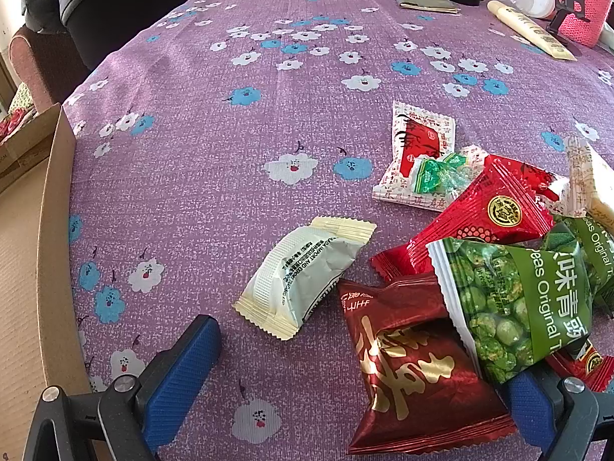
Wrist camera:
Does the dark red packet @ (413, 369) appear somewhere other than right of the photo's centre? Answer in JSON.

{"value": "no"}

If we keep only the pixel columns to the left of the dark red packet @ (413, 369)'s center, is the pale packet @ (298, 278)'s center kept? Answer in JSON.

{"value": "yes"}

